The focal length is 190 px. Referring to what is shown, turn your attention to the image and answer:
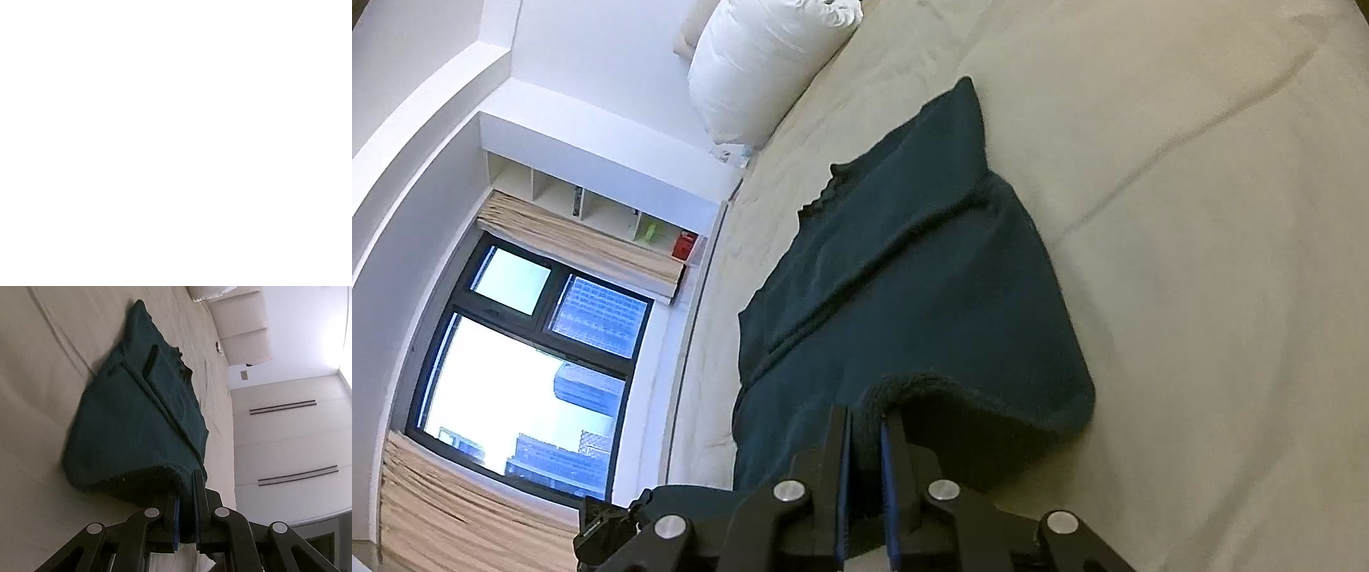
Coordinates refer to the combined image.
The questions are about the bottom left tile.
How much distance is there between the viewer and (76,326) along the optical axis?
193mm

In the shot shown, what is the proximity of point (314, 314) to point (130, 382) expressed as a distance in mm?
2552

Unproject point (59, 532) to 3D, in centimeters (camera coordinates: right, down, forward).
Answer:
(-12.0, 10.4, 13.9)

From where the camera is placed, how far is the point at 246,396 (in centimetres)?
282.9

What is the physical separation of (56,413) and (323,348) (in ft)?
10.173

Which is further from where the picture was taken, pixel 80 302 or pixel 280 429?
pixel 280 429

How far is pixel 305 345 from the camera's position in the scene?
196.2cm

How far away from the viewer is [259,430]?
2.460 metres

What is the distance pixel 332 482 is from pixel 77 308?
264.8 centimetres

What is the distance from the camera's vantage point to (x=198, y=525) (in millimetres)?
74

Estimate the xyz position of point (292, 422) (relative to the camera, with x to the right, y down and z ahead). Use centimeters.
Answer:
(165.6, -9.3, 228.9)

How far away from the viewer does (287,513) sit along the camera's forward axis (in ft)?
5.837

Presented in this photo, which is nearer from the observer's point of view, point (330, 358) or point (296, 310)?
point (296, 310)

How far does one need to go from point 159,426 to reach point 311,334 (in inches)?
104.29

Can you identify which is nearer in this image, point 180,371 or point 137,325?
point 137,325

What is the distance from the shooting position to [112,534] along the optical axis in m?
0.068

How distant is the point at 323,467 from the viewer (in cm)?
177.9

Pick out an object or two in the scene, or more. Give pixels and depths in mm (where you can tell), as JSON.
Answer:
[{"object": "dark teal garment", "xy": [134, 417], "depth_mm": 305}, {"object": "cream bed", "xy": [25, 359]}, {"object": "padded headboard", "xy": [247, 331], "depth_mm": 1790}]
